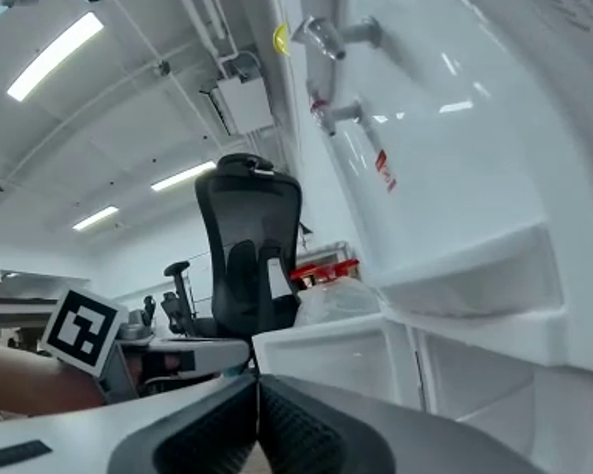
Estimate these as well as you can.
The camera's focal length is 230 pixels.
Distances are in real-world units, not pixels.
As the crow flies, the spot at pixel (334, 48) to the spot at pixel (325, 190) is 1.9 m.
The z-distance from the camera to the spot at pixel (388, 218) is 0.3 m.
The distance of the spot at pixel (261, 90) from the spot at pixel (216, 108) is about 0.6 m.
The distance from the camera to the spot at pixel (354, 246) is 1.6 m.
The straight-line distance between the spot at pixel (354, 246) and the spot at pixel (318, 179) is 0.9 m.
